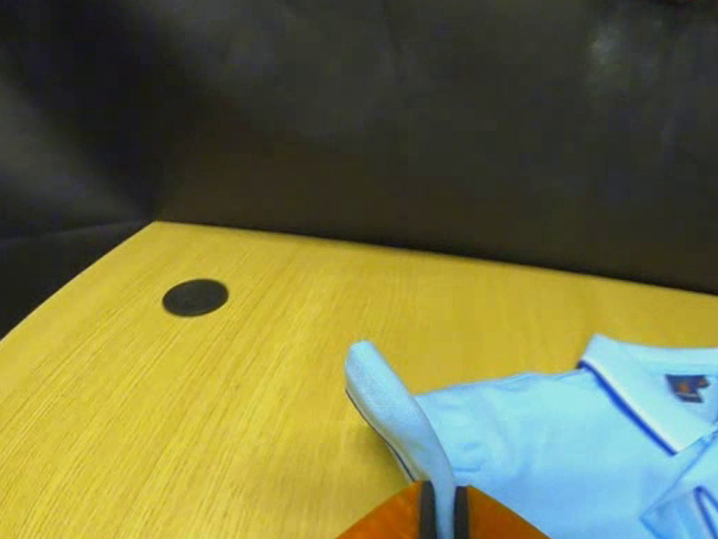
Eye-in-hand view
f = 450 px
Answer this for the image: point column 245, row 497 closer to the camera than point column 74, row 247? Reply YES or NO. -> YES.
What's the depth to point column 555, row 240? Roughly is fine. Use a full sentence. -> The picture puts point column 555, row 240 at a depth of 38 cm.
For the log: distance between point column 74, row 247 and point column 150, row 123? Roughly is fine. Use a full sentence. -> The distance separating point column 74, row 247 and point column 150, row 123 is roughly 19 cm.
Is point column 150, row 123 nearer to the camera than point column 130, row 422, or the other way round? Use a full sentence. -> Measured from the camera, the closer of point column 130, row 422 and point column 150, row 123 is point column 130, row 422.
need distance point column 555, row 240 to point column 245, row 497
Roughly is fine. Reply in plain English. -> Straight-line distance, point column 555, row 240 to point column 245, row 497: 35 cm.
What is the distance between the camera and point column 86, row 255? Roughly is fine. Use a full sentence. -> From where the picture was taken, point column 86, row 255 is about 45 cm away.
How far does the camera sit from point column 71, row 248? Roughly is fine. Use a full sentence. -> Point column 71, row 248 appears at a camera distance of 45 cm.
